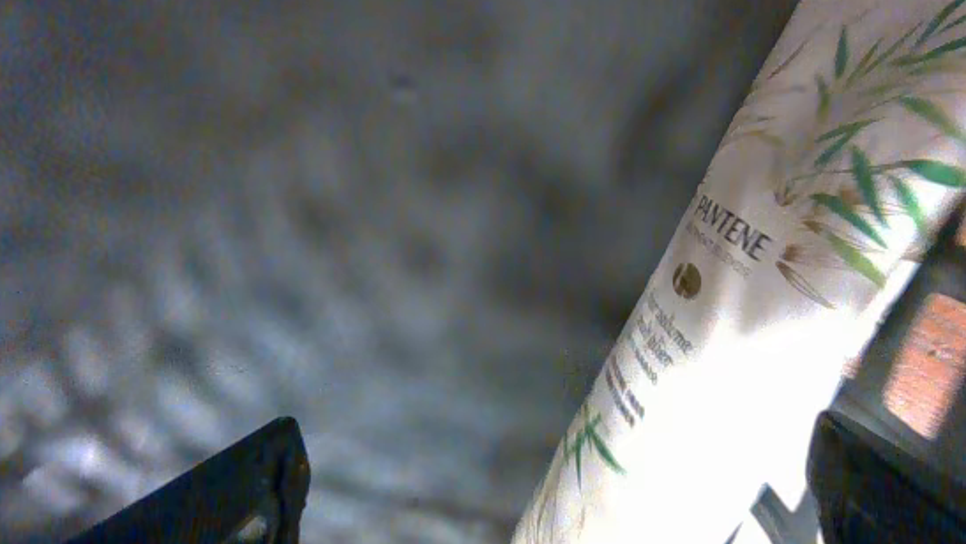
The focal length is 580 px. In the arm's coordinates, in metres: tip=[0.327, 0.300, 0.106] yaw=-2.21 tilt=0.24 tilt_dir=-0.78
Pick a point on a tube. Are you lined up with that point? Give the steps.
Tube: pixel (915, 50)
Where the gripper would land: (550, 291)
Offset right in the picture ≈ 0.071 m
Offset up in the picture ≈ 0.068 m
Picture right, in the arm's axes = (cos(yaw), sin(yaw)) = (cos(-2.21), sin(-2.21)) = (-0.597, -0.803)
Picture up, in the arm's axes = (-sin(yaw), cos(yaw)) = (0.803, -0.597)
Move = offset right · picture right + offset up · picture up = 0.071 · (-0.597, -0.803) + 0.068 · (0.803, -0.597) = (0.012, -0.098) m
New position = tip + move = (0.327, 0.300) + (0.012, -0.098) = (0.339, 0.202) m
Length of the move = √(0.012² + (-0.098)²) = 0.099 m
Lined up (within 0.02 m)? 0.099 ≥ 0.02, so no
